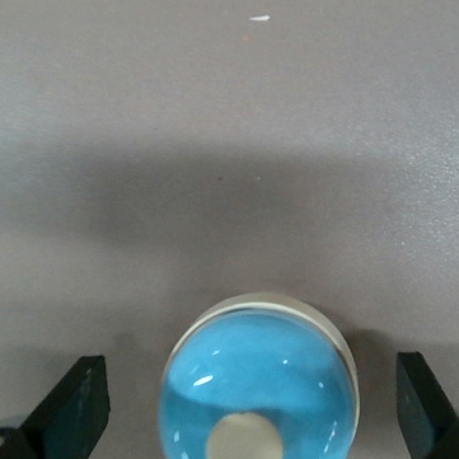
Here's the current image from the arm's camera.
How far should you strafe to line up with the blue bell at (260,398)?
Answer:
0.4 cm to the right.
